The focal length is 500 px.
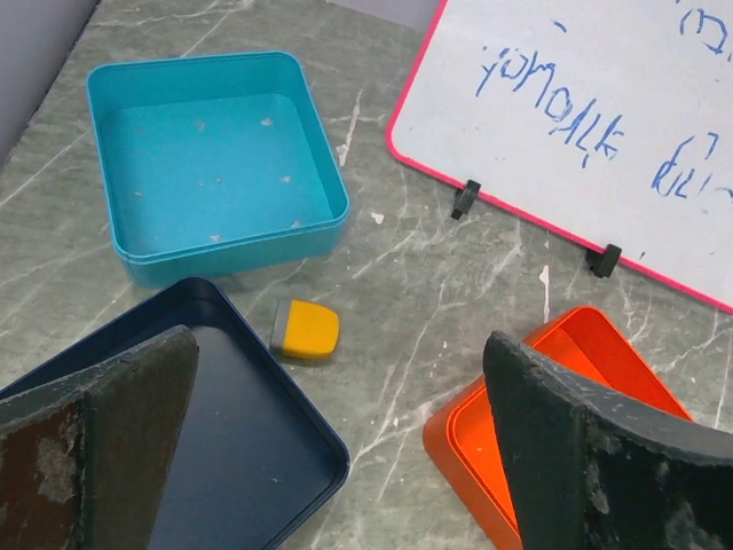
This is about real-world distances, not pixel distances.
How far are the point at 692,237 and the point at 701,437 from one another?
0.476 metres

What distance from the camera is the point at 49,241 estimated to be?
1.296ft

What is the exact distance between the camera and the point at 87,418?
88 mm

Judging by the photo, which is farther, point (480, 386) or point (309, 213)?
point (309, 213)

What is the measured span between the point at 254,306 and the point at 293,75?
0.223 meters

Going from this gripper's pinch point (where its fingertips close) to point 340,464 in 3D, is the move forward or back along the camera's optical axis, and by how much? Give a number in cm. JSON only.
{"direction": "forward", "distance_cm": 21.5}

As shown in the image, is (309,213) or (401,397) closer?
(401,397)

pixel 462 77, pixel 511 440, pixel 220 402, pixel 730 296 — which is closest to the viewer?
pixel 511 440

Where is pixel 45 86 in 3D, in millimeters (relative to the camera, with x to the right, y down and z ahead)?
(-315, -184, 474)

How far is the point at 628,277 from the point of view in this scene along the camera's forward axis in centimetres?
52.3

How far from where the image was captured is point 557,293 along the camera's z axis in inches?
19.40

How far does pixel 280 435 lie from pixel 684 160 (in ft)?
1.382

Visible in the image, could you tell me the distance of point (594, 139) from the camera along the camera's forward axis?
1.466 feet

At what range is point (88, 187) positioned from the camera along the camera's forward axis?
0.420 metres

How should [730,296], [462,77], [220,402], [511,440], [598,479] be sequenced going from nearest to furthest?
1. [598,479]
2. [511,440]
3. [220,402]
4. [462,77]
5. [730,296]

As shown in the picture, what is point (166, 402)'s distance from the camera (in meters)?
0.124

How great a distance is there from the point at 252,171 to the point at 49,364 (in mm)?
236

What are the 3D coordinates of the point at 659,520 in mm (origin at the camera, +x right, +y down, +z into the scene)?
(38, 32, 63)

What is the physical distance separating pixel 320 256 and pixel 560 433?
36.6cm

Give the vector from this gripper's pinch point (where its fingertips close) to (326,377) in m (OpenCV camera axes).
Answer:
(-0.024, 0.066, 0.257)

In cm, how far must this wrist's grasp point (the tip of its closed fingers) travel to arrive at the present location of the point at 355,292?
29.3

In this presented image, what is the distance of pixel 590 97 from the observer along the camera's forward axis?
17.09 inches

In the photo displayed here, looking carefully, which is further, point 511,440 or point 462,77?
point 462,77

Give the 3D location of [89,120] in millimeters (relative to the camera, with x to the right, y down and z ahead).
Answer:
(-253, -141, 444)

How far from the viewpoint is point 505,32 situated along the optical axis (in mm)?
424

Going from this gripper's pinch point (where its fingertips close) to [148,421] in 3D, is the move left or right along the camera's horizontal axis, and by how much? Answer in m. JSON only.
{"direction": "left", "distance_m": 0.042}

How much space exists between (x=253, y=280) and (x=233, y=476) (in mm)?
157
